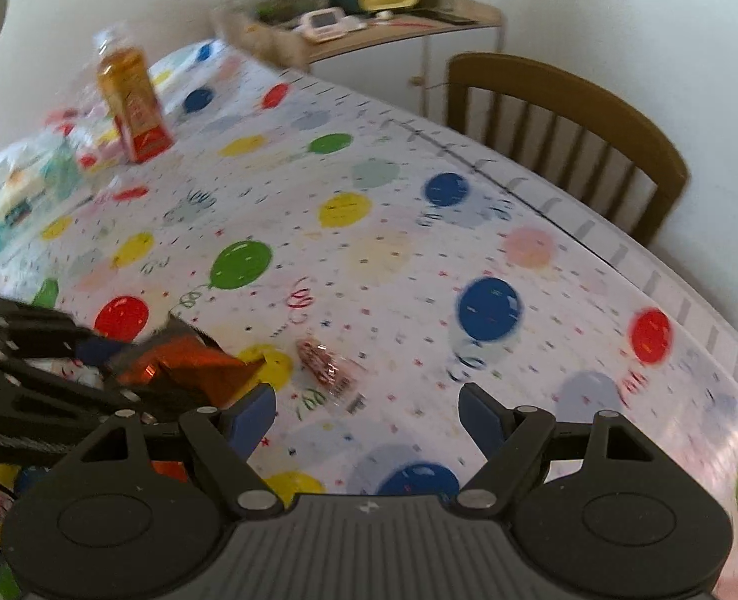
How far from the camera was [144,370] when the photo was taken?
15.1 centimetres

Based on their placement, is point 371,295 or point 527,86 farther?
point 527,86

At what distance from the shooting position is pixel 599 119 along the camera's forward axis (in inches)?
17.52

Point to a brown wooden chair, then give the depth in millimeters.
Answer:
[567,132], 534 millimeters

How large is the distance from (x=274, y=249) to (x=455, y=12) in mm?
907

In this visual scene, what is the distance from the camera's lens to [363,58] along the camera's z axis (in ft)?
1.870

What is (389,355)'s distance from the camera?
22.3 centimetres

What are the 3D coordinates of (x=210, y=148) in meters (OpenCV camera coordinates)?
(-0.185, -0.177, 0.384)

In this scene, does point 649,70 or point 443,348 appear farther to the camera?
point 649,70

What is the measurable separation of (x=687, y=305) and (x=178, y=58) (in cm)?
78.3

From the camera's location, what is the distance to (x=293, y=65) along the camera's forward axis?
20.16 inches

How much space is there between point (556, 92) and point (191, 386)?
0.621 m

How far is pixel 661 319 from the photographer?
22.2 centimetres

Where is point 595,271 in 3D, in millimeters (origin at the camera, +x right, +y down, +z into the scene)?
(175, -22, 251)

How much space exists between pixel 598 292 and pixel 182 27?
86.3cm

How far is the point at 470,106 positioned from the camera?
2.060 feet

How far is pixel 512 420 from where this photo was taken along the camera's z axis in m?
0.093

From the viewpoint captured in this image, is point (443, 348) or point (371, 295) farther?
point (371, 295)
